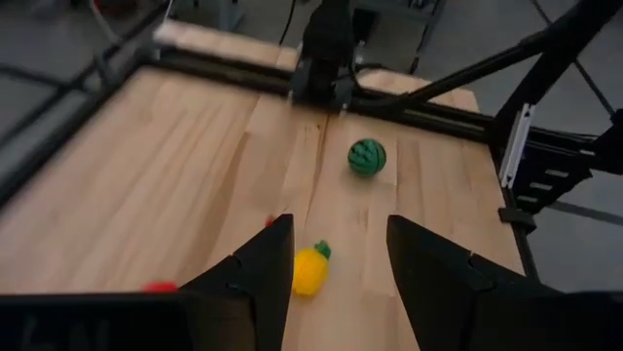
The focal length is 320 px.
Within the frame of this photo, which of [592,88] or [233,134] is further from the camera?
[592,88]

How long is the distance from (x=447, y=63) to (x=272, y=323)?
9.817 ft

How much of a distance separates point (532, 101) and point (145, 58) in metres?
0.73

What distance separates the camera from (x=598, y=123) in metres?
2.34

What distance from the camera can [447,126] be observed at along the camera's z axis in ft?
2.08

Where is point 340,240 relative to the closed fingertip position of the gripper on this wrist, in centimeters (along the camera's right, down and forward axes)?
(2.8, 6.9, 34.2)

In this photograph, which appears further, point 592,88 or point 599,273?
point 592,88

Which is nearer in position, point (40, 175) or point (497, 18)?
point (40, 175)

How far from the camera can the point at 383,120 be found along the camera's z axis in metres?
0.64

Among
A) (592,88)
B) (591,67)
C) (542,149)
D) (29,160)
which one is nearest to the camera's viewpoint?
(29,160)

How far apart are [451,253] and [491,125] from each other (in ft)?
2.14

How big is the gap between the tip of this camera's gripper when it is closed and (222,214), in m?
0.37

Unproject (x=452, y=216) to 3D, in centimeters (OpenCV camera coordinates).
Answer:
(22.5, 6.2, 51.2)

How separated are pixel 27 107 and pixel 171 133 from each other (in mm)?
1619

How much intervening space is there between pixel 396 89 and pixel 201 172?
1.542 ft

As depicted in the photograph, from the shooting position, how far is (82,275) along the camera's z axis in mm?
368

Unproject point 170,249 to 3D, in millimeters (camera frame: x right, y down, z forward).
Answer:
(-184, 90, 405)

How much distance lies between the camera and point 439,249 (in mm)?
78

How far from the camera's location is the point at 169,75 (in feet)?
2.04

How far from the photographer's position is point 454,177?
568 mm

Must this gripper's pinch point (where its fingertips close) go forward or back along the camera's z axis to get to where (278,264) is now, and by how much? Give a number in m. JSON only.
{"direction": "back", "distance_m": 0.030}

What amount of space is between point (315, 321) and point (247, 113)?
38.1 cm

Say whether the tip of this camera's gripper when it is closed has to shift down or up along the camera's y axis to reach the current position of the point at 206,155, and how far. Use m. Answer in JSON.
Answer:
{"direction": "up", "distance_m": 0.057}

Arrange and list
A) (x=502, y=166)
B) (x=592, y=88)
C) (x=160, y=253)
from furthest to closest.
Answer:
(x=592, y=88), (x=502, y=166), (x=160, y=253)

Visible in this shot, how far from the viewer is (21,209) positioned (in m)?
0.41

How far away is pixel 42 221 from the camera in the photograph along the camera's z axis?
40.0cm

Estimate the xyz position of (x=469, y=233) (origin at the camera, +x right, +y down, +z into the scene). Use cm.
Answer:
(24.6, 8.6, 49.6)
